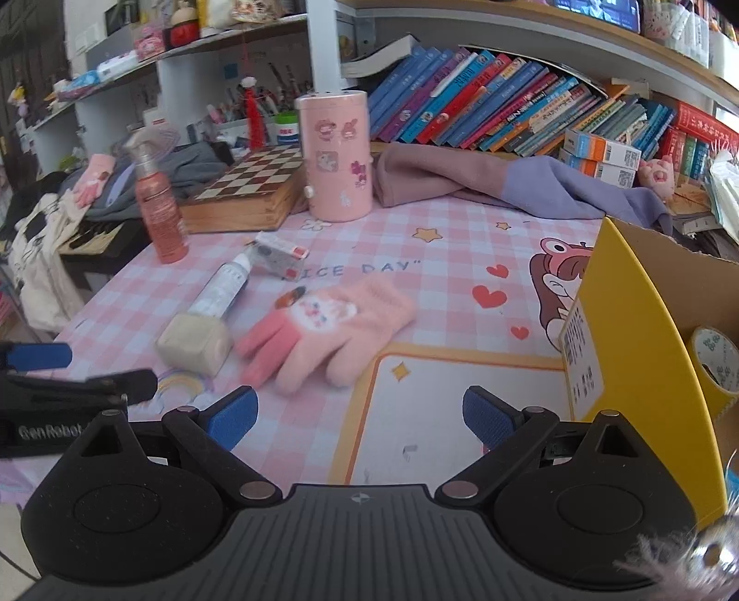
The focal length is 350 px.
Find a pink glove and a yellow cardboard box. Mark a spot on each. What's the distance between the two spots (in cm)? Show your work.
Pink glove: at (352, 320), depth ≈ 26.7 cm
Yellow cardboard box: at (645, 293), depth ≈ 13.1 cm
Offset across the image ≈ 15.2 cm
Depth offset = 26.7 − 13.1 = 13.6 cm
Straight-line distance = √(offset across the image² + depth offset²) = √(15.2² + 13.6²) = 20.4 cm
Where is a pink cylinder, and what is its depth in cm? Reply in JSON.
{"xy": [335, 119], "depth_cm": 34.6}
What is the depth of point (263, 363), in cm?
24.1
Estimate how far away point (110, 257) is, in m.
0.41
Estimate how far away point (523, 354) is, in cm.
25.2
